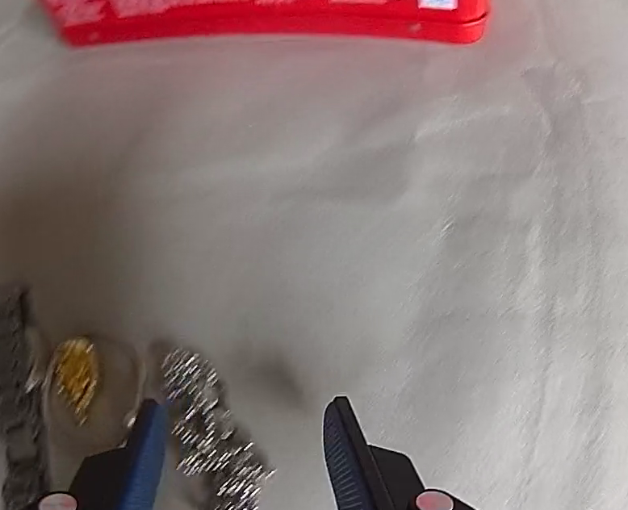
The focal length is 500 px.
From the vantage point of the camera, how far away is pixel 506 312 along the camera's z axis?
0.482 ft

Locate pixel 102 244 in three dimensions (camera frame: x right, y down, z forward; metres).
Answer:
(-0.083, -0.005, 0.184)

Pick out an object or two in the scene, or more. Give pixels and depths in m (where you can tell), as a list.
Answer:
- sparkly silver chain bracelet [215,451]
- watch [75,379]: 0.155 m

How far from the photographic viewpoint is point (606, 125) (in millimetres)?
175

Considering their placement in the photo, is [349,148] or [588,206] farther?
[349,148]

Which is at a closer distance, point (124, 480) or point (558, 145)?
point (124, 480)

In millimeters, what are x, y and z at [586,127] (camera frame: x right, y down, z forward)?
(112, -52, 176)

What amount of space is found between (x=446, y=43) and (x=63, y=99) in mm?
200

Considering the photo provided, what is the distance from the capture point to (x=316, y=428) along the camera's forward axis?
13.9 cm

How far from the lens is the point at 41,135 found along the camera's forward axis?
0.742ft

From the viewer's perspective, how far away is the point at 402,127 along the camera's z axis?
0.19 m

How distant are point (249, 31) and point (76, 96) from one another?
0.10 meters

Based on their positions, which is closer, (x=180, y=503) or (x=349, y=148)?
(x=180, y=503)

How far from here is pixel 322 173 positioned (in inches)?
7.20

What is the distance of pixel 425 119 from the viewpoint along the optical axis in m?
0.19

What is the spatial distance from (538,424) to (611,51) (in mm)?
180

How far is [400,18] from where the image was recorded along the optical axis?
205 mm

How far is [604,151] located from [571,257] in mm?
53
